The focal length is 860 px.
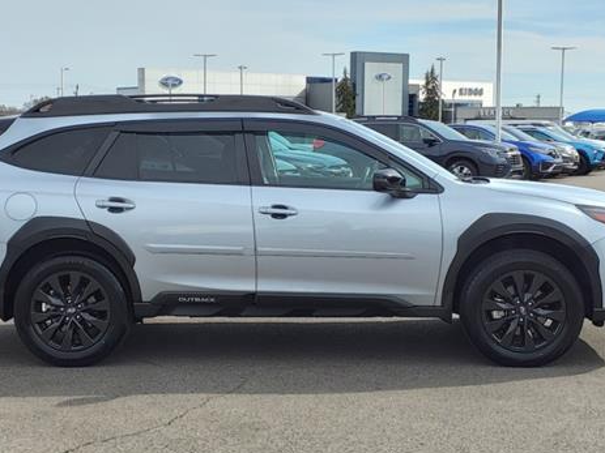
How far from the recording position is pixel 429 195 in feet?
19.6

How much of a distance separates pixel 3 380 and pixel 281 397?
6.48 feet

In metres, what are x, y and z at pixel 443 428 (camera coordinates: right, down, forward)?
(0.78, 1.12, 4.78)

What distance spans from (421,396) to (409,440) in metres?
0.81

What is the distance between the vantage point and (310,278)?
595 cm

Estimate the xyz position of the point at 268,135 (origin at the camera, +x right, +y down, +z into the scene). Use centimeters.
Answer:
(-24, -65, 617)

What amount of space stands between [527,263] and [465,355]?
914mm

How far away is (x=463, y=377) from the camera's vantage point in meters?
5.77

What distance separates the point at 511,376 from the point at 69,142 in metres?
3.49

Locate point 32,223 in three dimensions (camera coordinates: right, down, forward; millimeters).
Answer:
(-1882, -18, 5970)

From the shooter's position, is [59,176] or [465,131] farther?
[465,131]

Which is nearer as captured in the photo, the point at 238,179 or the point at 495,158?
the point at 238,179

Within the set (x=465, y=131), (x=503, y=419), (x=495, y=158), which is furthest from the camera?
(x=465, y=131)

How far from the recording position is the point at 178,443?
4632mm

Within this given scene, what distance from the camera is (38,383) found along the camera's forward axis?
580 cm

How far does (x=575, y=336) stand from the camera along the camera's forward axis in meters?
5.94

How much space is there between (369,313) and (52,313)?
223 cm

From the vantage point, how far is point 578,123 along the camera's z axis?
65.4 metres

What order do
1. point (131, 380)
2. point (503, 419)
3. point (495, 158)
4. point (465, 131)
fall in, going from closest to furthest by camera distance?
1. point (503, 419)
2. point (131, 380)
3. point (495, 158)
4. point (465, 131)

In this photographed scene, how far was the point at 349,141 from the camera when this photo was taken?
6.11 metres

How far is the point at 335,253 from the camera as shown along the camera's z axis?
5.89 meters

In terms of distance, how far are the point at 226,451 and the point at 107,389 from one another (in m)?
1.41

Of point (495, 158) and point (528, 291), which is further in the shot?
point (495, 158)
